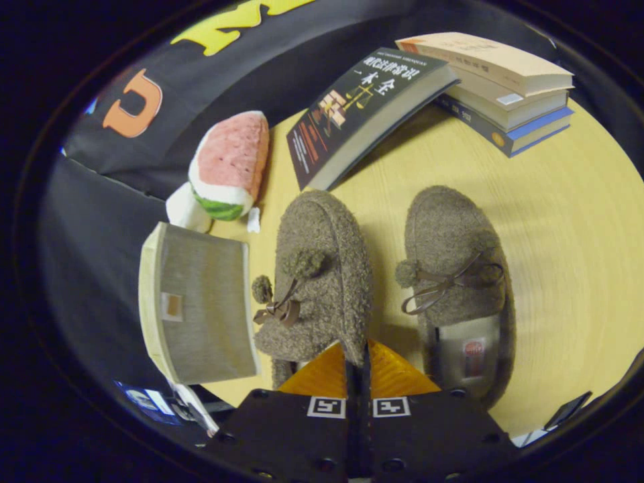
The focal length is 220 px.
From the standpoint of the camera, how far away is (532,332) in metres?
0.11

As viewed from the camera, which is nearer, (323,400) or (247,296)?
(323,400)

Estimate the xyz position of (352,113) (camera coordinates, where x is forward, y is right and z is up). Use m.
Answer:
(0.225, 0.029, 0.186)

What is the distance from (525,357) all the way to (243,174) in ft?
1.61

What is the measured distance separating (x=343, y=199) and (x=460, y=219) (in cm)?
17.7

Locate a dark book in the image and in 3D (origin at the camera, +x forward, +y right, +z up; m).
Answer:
[358,110], at (0.218, 0.035, 0.187)

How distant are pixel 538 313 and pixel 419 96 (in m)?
0.30

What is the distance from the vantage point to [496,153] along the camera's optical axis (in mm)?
182

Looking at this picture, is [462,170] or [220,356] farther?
[220,356]

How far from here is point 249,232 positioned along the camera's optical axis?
0.40m

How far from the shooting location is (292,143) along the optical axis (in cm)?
33.5

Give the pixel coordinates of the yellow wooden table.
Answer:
[573,255]

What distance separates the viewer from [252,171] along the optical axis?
1.187 ft

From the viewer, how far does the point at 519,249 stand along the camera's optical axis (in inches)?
5.85

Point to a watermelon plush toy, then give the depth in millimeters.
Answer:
(230, 164), 333 millimeters

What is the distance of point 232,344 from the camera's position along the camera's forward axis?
28.5cm

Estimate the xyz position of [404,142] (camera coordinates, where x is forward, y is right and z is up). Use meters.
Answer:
(0.264, 0.110, 0.165)

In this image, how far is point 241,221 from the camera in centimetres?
42.7

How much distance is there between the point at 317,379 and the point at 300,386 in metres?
0.01

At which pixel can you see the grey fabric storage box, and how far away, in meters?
(196, 302), 0.264 meters

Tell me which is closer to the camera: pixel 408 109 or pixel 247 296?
pixel 408 109
